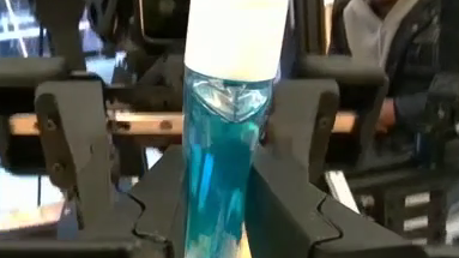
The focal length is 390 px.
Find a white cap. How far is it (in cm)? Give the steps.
Position in the image: (237, 9)
Edge pixels: (188, 26), (284, 35)
Span in the image = √((284 - 188)² + (35 - 26)²) = 96 px
Physical span ≈ 2.2 cm
Depth = focal length · physical span / span in the image = 390 · 2.2 / 96 = 8.9 cm
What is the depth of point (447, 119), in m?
0.64
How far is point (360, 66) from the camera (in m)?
0.18
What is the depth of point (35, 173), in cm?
20.0
